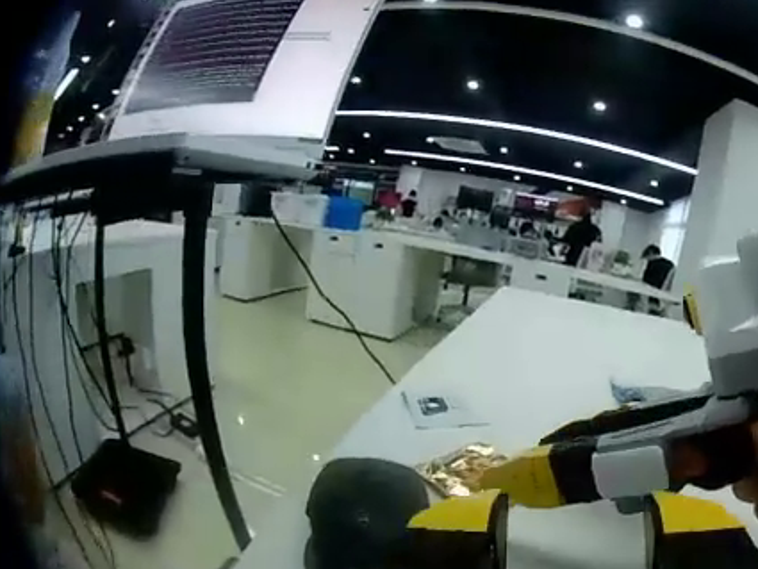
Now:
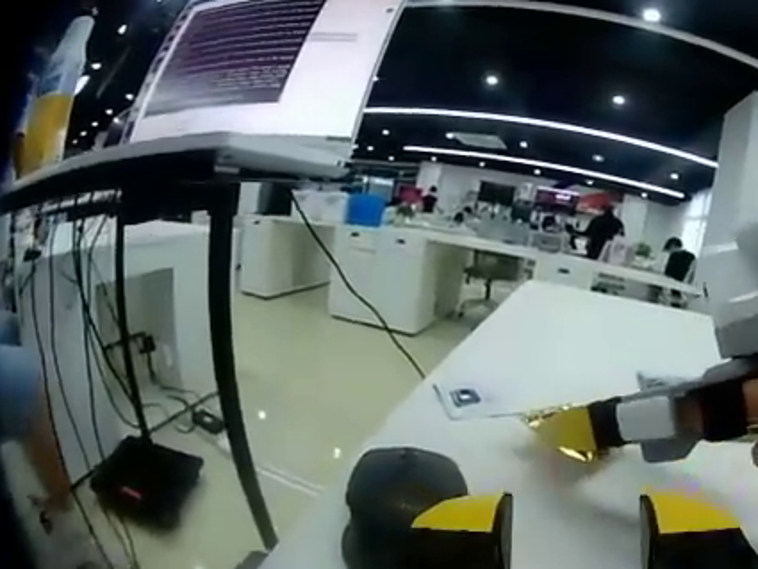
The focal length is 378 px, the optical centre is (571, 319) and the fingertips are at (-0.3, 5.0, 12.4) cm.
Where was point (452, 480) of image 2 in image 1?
[413, 493]
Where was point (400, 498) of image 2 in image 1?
[360, 510]
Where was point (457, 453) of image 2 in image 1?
[421, 464]
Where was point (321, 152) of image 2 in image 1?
[289, 153]
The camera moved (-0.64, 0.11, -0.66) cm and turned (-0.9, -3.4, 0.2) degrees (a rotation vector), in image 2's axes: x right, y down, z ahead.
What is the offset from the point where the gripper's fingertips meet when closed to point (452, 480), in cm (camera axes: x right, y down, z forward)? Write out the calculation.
In image 1: (413, 493)
Lens distortion: too large to triangulate
Depth ≈ 16.6 cm
Right of the camera ≈ -5.8 cm
Down from the camera ≈ 7.8 cm
From the fingertips = (right, down, depth) − fingertips = (-5.8, 7.8, 16.6) − (-0.3, 5.0, 12.4) = (-5.5, 2.8, 4.2) cm
Between the fingers? no
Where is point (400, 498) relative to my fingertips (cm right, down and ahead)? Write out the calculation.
In image 1: (360, 510)
Lens distortion: too large to triangulate
Depth ≈ 13.0 cm
Right of the camera ≈ -6.9 cm
Down from the camera ≈ 7.3 cm
From the fingertips = (right, down, depth) − fingertips = (-6.9, 7.3, 13.0) − (-0.3, 5.0, 12.4) = (-6.6, 2.3, 0.6) cm
Between the fingers? no
